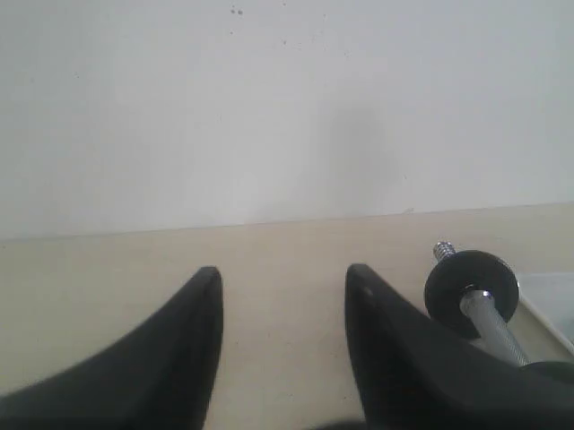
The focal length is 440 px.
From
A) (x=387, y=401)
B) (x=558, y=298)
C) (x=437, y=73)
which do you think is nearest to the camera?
(x=387, y=401)

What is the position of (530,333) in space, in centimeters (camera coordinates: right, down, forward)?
(25.5, 14.4, 46.3)

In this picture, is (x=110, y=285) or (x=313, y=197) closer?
(x=110, y=285)

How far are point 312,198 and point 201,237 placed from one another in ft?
0.616

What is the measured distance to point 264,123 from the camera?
658mm

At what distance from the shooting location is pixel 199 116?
2.110 feet

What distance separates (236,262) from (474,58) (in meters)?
0.455

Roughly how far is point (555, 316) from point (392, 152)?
0.318 meters

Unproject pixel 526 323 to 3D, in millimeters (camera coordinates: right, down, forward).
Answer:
(258, 138, 477)

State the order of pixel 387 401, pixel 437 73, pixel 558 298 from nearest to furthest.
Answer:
1. pixel 387 401
2. pixel 558 298
3. pixel 437 73

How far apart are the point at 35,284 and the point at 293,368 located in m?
0.346

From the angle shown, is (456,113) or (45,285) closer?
(45,285)

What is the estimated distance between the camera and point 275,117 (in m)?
0.657

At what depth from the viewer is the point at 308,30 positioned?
2.015ft

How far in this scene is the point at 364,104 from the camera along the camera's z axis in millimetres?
663

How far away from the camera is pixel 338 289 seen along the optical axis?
0.537m

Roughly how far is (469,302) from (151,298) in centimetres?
34.6

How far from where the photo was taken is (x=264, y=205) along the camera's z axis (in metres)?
0.712

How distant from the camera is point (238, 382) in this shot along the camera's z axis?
0.394 meters

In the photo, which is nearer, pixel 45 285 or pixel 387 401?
pixel 387 401

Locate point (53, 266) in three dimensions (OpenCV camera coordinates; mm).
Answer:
(-306, 94, 589)

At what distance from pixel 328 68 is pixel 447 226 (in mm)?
315

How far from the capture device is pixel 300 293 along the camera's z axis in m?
0.530
